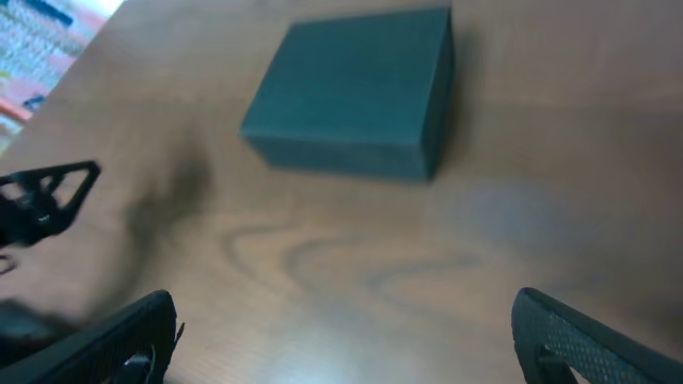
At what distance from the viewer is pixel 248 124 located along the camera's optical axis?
382 millimetres

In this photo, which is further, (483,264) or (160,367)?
(483,264)

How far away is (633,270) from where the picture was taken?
0.272 meters

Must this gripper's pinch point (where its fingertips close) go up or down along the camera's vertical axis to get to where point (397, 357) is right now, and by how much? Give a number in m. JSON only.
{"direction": "down", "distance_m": 0.112}

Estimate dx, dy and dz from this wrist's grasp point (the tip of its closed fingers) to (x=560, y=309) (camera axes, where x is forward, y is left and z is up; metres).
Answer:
(-0.017, -0.050, 0.008)

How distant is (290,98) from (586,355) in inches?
13.85

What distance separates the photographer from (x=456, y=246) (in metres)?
0.328

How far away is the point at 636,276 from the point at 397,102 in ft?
0.785

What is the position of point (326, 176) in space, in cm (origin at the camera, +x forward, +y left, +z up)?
(42.0, 1.5, 1.7)

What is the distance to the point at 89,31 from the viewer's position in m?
1.043

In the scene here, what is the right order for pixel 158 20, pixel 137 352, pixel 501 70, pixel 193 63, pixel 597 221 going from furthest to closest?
pixel 158 20, pixel 193 63, pixel 501 70, pixel 597 221, pixel 137 352

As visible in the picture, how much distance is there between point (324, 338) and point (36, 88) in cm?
122.9

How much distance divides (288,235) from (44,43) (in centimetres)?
110.6

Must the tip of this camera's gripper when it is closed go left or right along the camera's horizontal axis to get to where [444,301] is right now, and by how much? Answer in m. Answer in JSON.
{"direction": "right", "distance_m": 0.095}

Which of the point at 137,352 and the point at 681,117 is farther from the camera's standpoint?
the point at 681,117

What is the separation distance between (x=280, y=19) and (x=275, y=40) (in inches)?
2.17

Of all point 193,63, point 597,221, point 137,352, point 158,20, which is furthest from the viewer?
point 158,20

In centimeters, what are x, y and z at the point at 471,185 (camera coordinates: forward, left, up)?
(35.1, -13.5, 0.5)

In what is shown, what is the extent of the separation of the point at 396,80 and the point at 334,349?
0.263 meters

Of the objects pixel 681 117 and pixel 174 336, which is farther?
pixel 681 117

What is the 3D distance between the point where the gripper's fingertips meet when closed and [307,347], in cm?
26.7

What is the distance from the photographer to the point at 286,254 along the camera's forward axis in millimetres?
389

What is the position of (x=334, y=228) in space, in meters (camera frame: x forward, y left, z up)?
(0.384, 0.004, -0.042)

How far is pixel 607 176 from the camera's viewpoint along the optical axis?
1.016ft

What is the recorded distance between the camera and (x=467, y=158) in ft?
1.200

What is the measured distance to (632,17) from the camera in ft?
1.227

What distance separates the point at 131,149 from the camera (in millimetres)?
591
